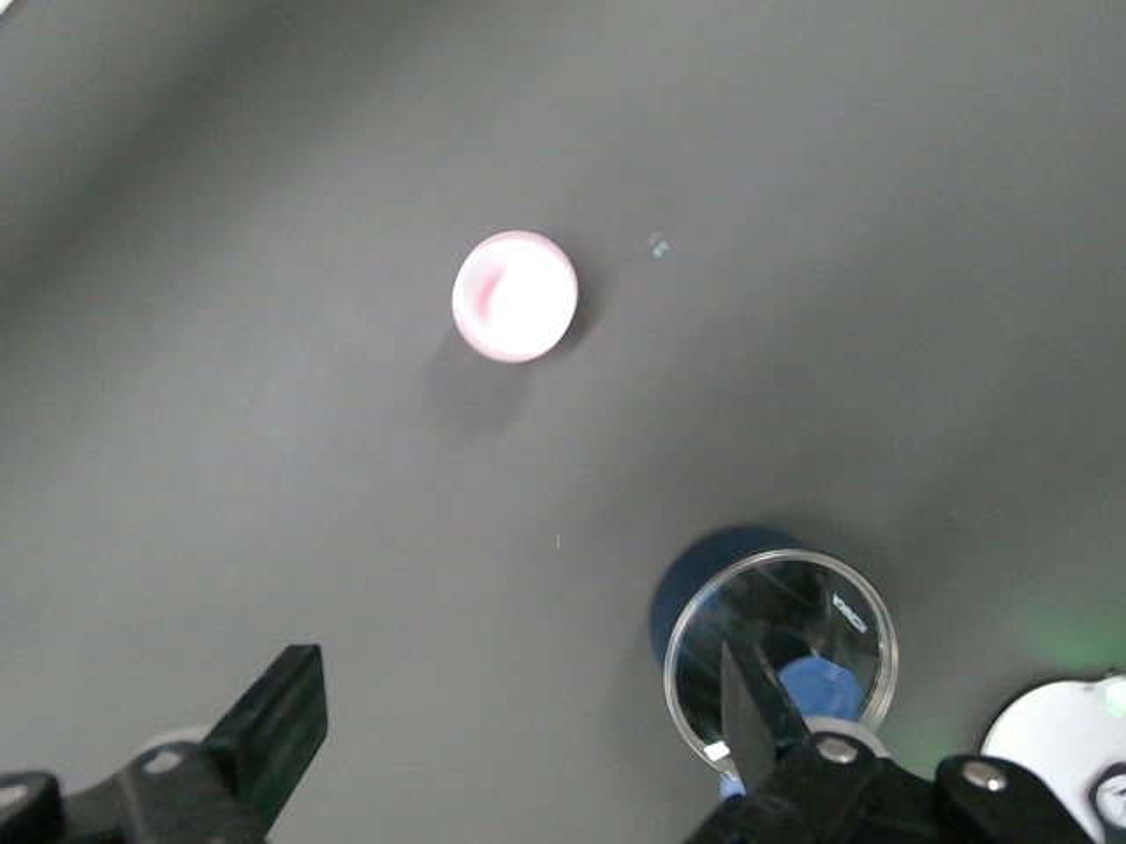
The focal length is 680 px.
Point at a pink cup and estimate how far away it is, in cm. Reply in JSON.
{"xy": [514, 296], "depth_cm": 47.1}
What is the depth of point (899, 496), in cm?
56.2
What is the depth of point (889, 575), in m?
0.569
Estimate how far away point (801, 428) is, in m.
0.546
